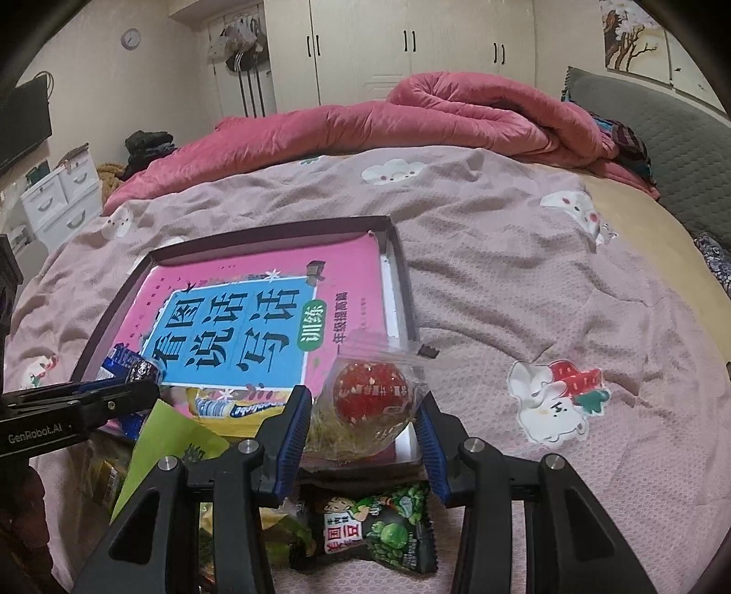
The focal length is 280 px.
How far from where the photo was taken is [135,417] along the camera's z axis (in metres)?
0.144

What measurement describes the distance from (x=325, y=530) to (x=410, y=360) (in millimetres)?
91

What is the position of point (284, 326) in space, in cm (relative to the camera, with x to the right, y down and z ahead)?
(-6.0, 0.6, 21.1)

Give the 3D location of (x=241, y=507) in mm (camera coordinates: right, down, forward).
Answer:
(-29, 45, 51)

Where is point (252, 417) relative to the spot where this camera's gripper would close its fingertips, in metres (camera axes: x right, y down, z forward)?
(-0.059, 0.015, 0.005)

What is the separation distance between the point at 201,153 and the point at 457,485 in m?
0.823

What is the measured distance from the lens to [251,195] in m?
0.376

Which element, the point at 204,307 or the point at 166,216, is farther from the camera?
the point at 166,216

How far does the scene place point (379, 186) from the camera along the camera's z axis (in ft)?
1.093

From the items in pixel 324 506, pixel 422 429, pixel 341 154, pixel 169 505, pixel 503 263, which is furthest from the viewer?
pixel 341 154

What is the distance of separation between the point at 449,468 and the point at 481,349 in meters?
0.132

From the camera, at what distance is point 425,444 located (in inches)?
3.50

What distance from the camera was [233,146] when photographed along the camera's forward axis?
0.536 m

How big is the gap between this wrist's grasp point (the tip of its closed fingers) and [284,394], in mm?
68

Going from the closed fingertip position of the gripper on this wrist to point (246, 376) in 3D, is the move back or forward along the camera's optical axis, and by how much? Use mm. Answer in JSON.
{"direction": "forward", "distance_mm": 53}

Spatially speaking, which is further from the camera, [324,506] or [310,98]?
[310,98]

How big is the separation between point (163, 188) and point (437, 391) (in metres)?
0.718

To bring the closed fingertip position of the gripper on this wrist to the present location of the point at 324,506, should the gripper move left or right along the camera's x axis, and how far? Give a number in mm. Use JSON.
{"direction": "left", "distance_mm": 20}

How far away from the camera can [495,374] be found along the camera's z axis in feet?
0.565

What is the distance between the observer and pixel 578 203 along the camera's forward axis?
267 millimetres

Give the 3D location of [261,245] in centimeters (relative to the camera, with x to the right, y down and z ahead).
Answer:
(-10.9, -8.0, 28.0)

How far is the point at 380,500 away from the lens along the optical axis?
11.6 cm

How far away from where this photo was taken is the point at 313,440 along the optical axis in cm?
11.5

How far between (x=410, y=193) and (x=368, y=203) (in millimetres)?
51

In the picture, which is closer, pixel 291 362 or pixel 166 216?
pixel 291 362

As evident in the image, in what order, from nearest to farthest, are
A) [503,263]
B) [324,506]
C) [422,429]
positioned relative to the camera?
[422,429]
[324,506]
[503,263]

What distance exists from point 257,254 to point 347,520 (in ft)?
0.866
